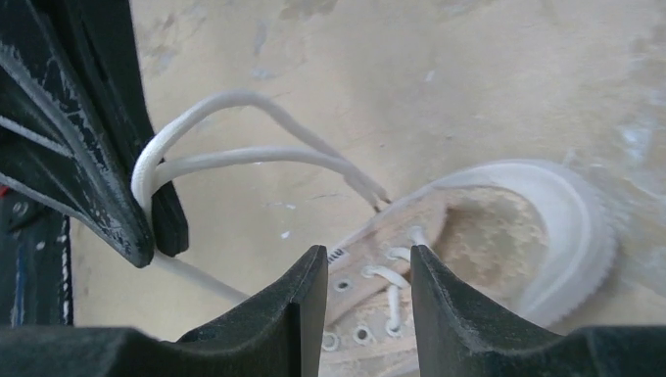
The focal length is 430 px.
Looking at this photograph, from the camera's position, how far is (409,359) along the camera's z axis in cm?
19.9

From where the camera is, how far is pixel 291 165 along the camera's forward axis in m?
0.338

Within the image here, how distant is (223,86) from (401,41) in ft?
0.565

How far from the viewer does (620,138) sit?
0.756 ft

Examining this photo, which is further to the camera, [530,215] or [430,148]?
[430,148]

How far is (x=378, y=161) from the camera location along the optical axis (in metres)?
0.302

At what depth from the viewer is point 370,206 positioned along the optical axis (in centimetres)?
29.4

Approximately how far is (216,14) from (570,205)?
1.278ft

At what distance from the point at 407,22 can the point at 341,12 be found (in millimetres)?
66

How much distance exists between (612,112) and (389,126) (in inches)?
5.58

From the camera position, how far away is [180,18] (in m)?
0.475

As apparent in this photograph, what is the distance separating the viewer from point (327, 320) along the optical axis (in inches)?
7.94

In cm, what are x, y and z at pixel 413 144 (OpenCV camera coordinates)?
(5.6, -3.0, 29.3)

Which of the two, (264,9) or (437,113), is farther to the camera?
(264,9)

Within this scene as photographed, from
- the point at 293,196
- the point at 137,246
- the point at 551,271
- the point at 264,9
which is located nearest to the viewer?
the point at 137,246

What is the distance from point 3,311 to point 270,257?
312 millimetres

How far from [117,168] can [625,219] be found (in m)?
0.238

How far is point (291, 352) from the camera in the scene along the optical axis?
0.081 metres

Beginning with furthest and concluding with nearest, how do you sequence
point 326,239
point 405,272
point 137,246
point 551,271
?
point 326,239, point 405,272, point 551,271, point 137,246

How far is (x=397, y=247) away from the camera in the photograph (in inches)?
8.56

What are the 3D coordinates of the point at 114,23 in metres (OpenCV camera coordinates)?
(-0.063, -0.048, 0.131)

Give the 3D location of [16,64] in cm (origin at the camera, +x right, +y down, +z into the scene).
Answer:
(-8.0, -3.2, 11.7)
